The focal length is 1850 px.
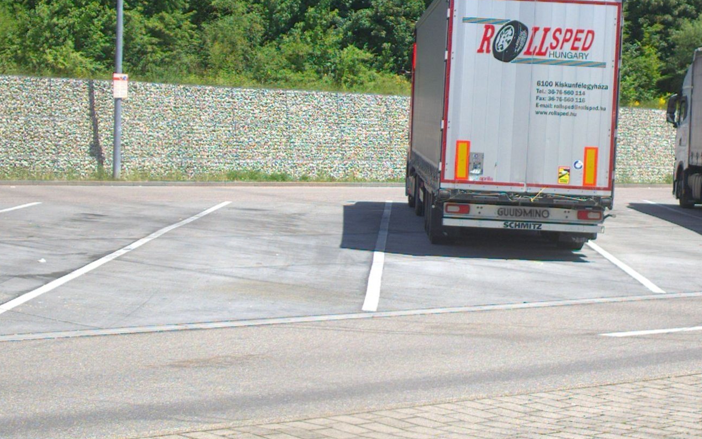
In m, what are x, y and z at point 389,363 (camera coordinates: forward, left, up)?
(13.93, -0.29, -1.07)

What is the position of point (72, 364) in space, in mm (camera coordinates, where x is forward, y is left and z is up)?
(13727, 2058, -1065)

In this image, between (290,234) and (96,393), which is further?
(290,234)

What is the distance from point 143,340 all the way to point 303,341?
4.41ft

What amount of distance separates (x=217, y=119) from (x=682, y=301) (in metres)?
30.9

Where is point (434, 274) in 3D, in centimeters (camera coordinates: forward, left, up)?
(2352, -106, -69)

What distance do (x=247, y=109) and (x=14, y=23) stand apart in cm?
696

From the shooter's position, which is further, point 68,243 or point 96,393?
point 68,243

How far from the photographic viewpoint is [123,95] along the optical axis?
49.0 metres

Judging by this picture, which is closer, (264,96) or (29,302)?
(29,302)

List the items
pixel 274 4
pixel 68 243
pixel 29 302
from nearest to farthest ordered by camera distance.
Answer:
pixel 29 302
pixel 68 243
pixel 274 4

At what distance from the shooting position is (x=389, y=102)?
55.6m

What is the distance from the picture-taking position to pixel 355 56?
58.3 metres

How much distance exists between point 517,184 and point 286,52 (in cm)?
3022

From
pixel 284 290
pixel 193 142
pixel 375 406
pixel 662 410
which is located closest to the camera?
pixel 662 410

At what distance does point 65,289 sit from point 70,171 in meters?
27.8

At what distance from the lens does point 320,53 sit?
56.5 m

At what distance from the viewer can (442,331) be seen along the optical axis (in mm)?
16732

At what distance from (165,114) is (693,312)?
105 ft

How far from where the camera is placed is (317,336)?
1622 cm

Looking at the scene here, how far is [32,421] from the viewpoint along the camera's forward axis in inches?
411

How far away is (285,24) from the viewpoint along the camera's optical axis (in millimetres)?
56742

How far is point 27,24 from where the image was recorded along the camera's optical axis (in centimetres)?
4900
